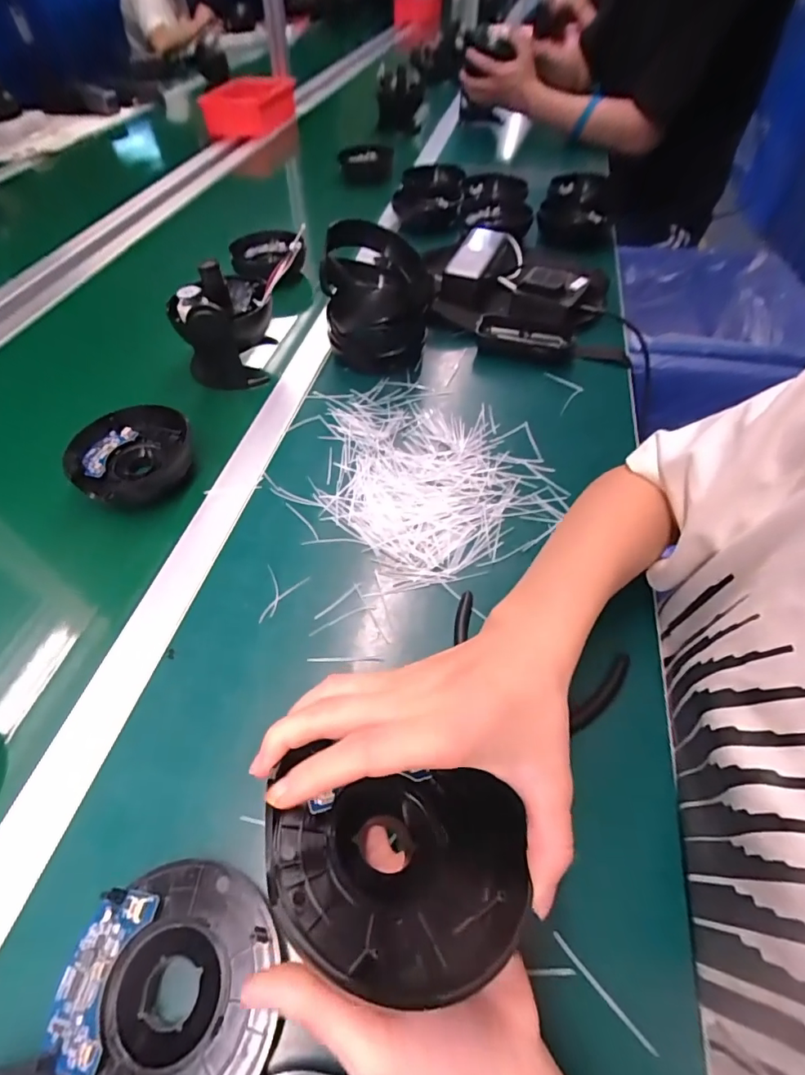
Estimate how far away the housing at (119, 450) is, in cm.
46.7
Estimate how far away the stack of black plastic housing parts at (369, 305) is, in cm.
55.3
